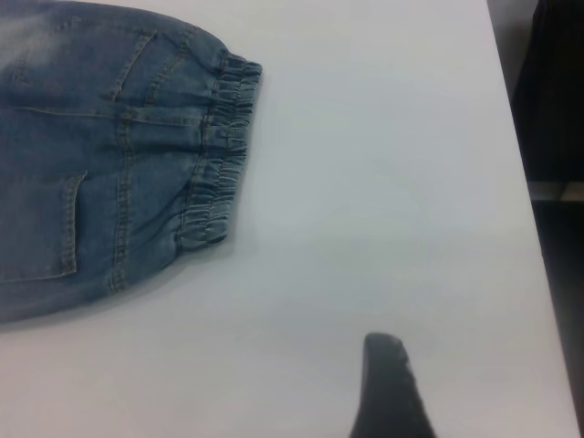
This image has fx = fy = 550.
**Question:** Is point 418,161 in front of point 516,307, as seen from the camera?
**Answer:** Nope.

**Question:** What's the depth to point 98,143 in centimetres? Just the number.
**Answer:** 49.7

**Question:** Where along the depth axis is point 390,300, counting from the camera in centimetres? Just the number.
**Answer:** 44.8

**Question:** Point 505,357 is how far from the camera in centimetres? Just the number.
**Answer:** 42.2

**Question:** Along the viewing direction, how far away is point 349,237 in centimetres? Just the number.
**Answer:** 47.8

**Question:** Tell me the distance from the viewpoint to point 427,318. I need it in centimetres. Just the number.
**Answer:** 44.0

